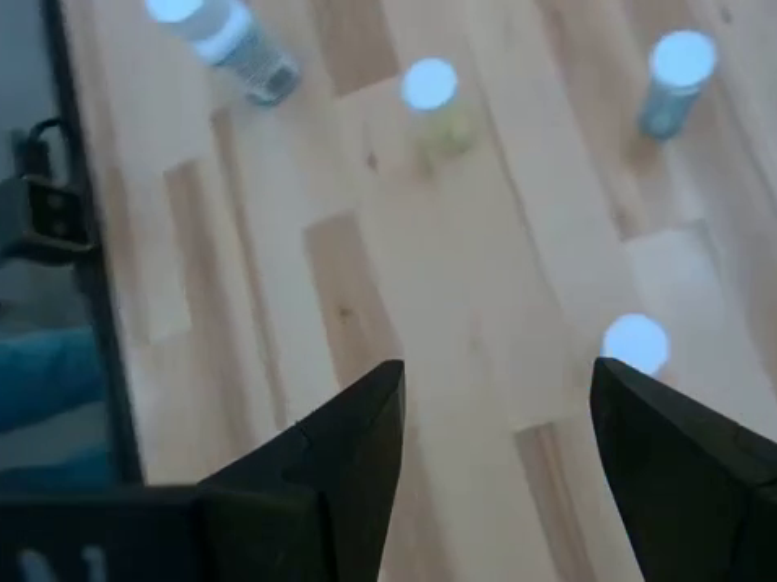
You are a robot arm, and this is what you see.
Input: pointing at the small white-capped bottle at (683, 59): required horizontal and vertical move
Measure in cm.
Output: 9.2 cm right, then 7.1 cm up
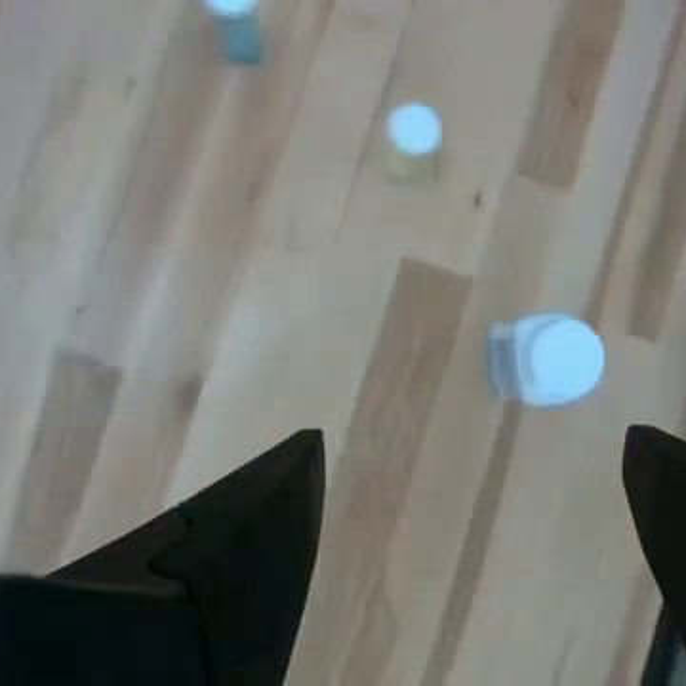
Input: pointing at the round white cap at (414, 122): required horizontal and vertical move
Measure in cm.
Output: 1.3 cm left, then 5.7 cm up
